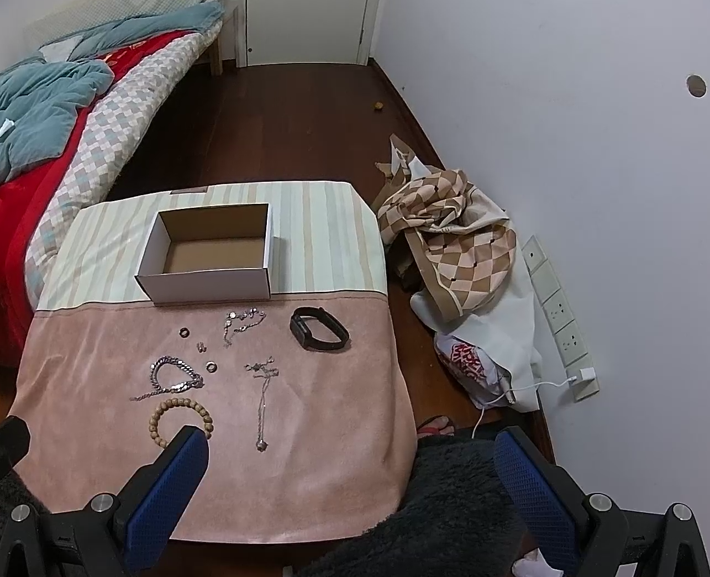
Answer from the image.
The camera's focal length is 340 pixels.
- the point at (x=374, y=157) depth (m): 1.456
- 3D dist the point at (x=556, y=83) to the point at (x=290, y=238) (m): 0.776
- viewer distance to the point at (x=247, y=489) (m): 0.324
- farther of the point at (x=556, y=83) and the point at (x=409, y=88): point at (x=409, y=88)
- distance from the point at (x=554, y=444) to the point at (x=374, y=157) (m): 1.309
